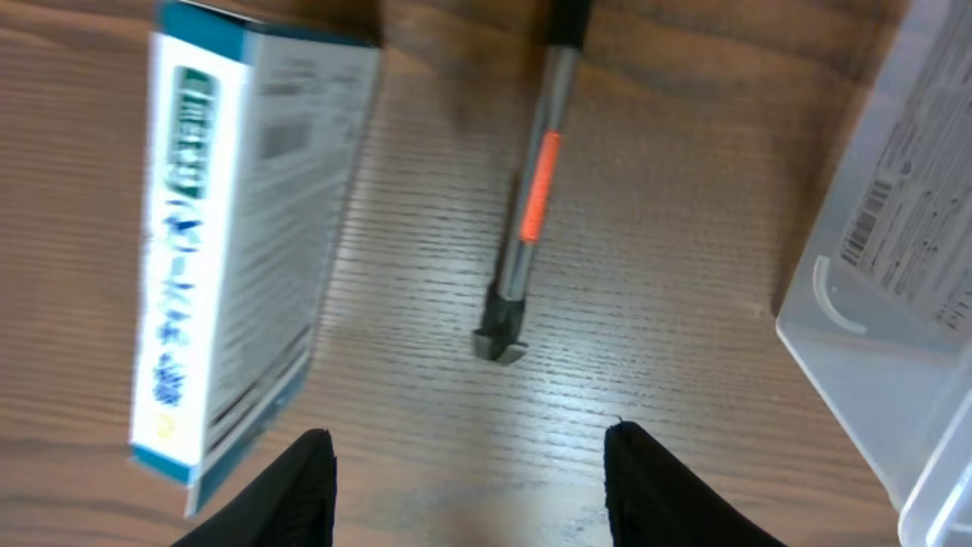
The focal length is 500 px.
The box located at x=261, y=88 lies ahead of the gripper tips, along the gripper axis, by 44 mm.
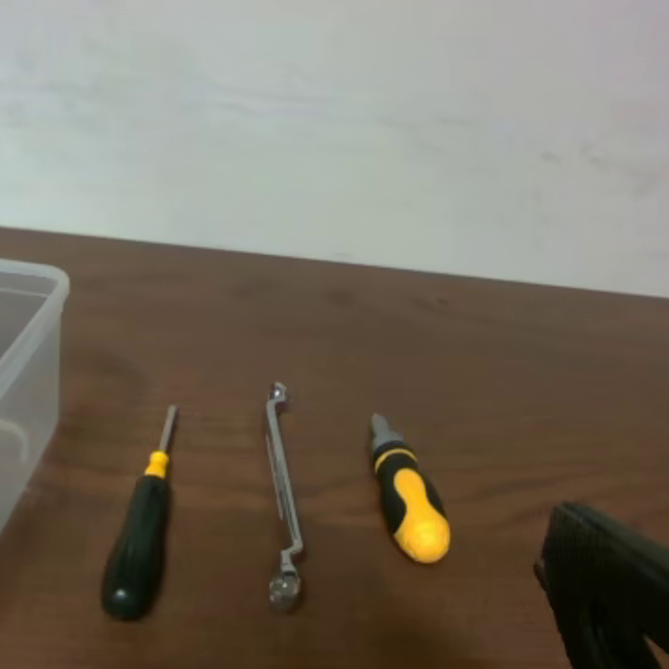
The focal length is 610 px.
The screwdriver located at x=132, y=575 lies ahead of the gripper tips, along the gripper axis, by 127 mm.
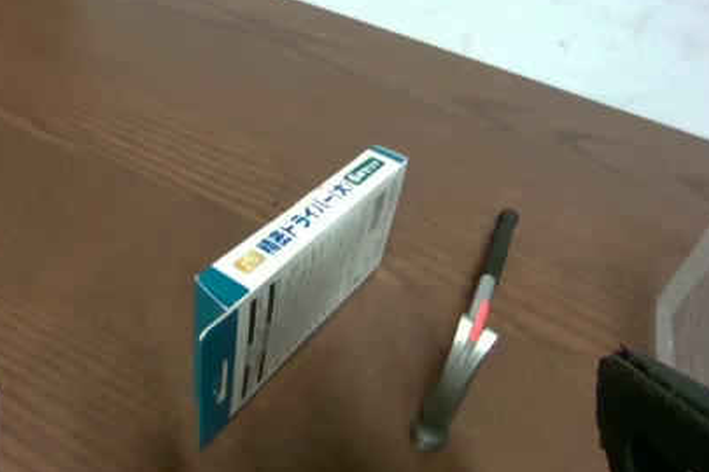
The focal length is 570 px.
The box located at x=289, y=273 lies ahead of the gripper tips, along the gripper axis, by 119 mm.
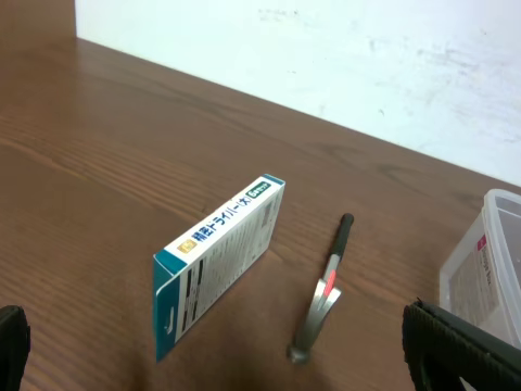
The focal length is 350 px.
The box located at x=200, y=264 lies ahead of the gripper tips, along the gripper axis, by 109 mm.
